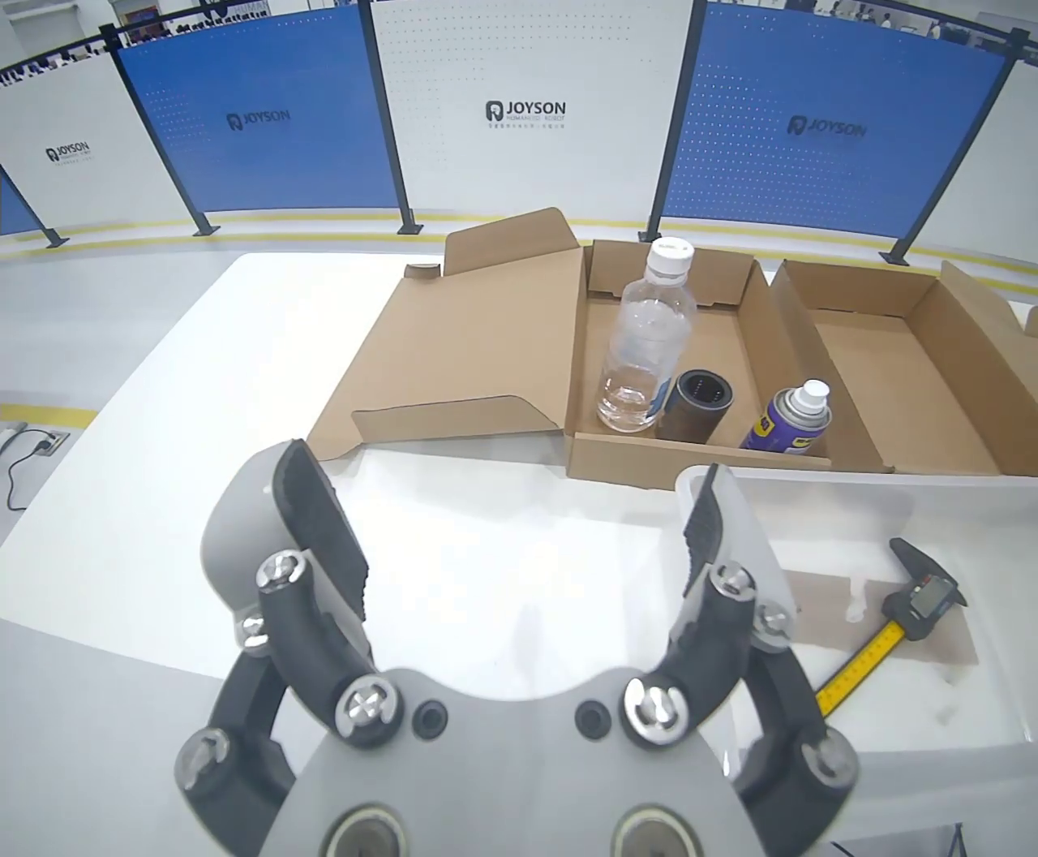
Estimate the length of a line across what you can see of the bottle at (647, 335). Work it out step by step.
Actual span ~ 5.9 cm
Edges: (614, 326), (685, 345)
Apparent span = sqrt((685 - 614)**2 + (345 - 326)**2) = 73 px
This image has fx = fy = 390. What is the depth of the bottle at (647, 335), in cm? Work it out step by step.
Depth = focal length * actual span / apparent span = 390 * 5.9 / 73 = 31.5 cm
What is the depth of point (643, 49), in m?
1.64
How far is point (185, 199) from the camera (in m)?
2.46
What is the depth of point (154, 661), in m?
0.29
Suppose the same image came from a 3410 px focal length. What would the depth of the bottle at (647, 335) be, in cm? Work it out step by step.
Depth = focal length * actual span / apparent span = 3410 * 5.9 / 73 = 275.6 cm
